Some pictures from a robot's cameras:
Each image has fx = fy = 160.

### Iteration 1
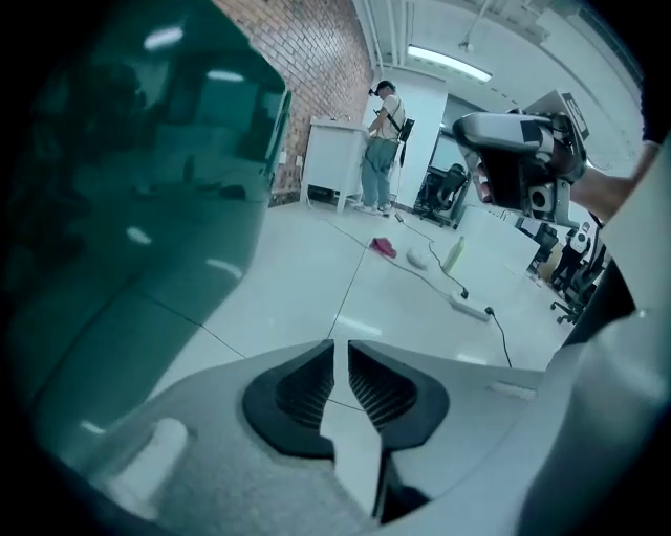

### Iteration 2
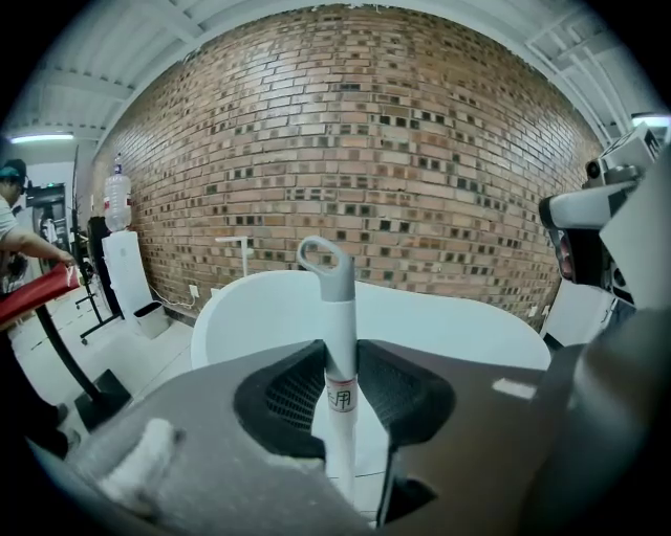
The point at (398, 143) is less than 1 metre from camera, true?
Yes
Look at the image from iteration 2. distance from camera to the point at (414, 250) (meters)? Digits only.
0.71
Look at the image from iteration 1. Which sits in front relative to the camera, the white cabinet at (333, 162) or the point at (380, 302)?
point at (380, 302)
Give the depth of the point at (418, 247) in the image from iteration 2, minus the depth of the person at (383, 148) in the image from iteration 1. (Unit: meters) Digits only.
-0.66
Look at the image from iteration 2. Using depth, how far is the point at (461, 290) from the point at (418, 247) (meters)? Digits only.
0.38
